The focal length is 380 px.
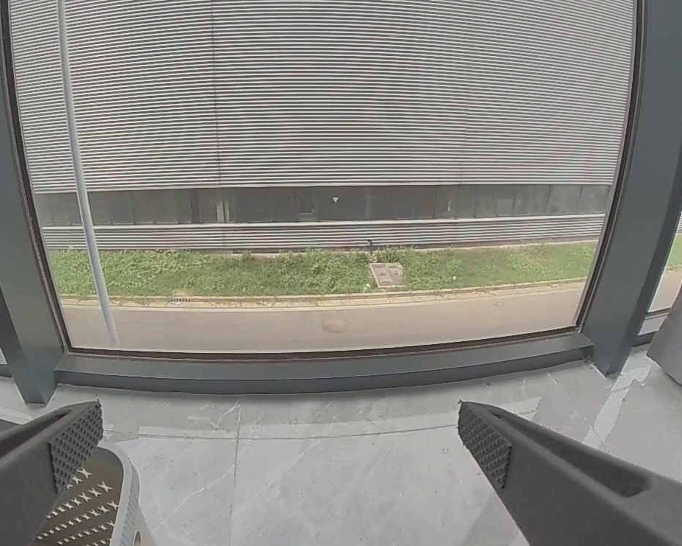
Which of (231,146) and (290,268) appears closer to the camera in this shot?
(231,146)

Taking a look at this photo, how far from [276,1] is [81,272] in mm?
714

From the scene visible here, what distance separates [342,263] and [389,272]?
0.113 metres

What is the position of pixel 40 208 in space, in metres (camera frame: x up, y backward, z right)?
(0.123, -0.661, -0.645)

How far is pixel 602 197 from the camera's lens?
2.950ft

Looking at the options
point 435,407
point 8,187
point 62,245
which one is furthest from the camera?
point 435,407

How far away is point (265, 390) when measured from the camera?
88.0 centimetres

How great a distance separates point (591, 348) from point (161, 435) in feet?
3.675

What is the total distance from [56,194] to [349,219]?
24.94 inches

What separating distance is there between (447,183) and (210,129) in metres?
0.500

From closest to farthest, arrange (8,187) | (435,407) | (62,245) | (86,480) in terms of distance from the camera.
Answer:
(86,480), (8,187), (62,245), (435,407)

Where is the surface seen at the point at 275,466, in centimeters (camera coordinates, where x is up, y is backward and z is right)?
(-38.3, -71.7, -11.7)

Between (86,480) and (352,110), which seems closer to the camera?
(86,480)

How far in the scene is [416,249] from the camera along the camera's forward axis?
0.862m

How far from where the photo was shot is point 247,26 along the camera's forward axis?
57.9 centimetres

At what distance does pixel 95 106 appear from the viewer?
0.589 m

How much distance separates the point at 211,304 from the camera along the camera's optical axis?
33.03 inches

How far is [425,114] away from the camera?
72.0 cm

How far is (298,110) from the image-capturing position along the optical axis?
67.2cm

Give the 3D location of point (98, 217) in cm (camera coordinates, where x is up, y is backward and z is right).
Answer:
(10.7, -69.5, -50.7)

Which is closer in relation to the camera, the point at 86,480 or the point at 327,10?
the point at 86,480

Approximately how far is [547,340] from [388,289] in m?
0.514

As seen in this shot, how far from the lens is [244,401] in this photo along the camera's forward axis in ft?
2.808
